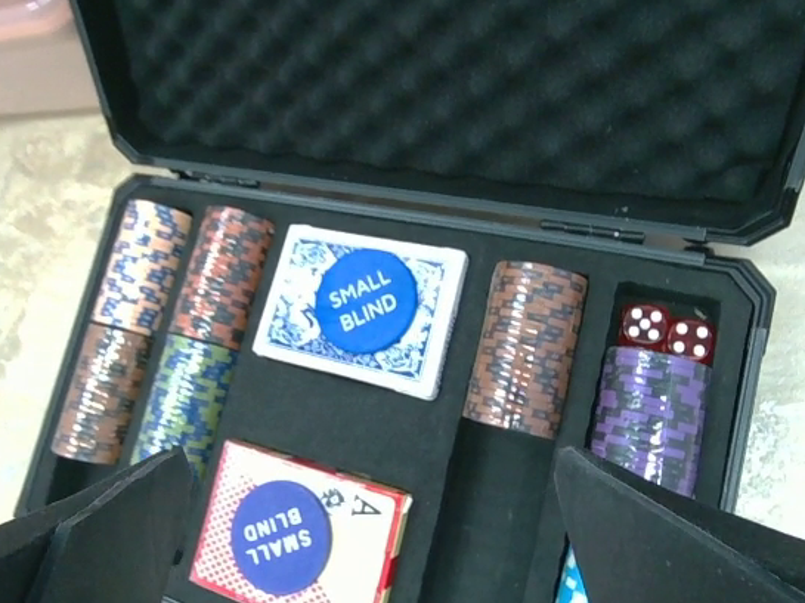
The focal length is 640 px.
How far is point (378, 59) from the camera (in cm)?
28.9
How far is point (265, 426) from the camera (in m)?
0.30
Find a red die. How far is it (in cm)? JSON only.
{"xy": [690, 337], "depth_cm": 25.8}
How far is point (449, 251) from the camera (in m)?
0.29
